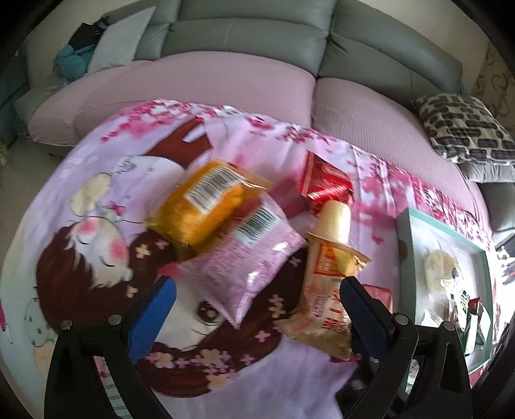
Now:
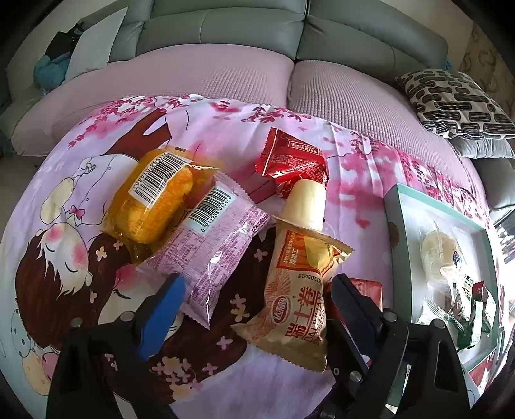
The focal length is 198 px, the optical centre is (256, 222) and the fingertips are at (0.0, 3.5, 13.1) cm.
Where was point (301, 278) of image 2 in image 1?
[334, 282]
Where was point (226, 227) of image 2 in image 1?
[269, 243]
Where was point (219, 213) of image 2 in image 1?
[264, 230]
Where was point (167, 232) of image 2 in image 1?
[213, 238]
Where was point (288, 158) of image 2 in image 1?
[323, 181]
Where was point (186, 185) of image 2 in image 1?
[236, 198]
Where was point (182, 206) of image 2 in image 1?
[229, 216]
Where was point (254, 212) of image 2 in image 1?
[293, 235]
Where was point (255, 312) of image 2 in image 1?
[289, 309]
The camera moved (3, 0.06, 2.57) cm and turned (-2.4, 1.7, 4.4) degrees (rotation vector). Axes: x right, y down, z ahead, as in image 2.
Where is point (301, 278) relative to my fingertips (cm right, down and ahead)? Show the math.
Same point in image 1: (334, 282)
Lens distortion: too large to triangulate
Estimated depth ≈ 11.6 cm
Right of the camera ≈ 2.7 cm
Down from the camera ≈ 3.5 cm
Offset = (right, down, depth) - fingertips = (2.7, 3.5, 11.6) - (0.0, 3.5, 13.1) = (2.7, 0.0, -1.5) cm
Between the fingers? maybe
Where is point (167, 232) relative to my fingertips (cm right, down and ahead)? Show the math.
Same point in image 1: (213, 238)
Lens distortion: too large to triangulate
Estimated depth ≈ 13.5 cm
Right of the camera ≈ -6.6 cm
Down from the camera ≈ 0.8 cm
Offset = (right, down, depth) - fingertips = (-6.6, 0.8, 13.5) - (0.0, 3.5, 13.1) = (-6.6, -2.7, 0.4) cm
Between the fingers? no
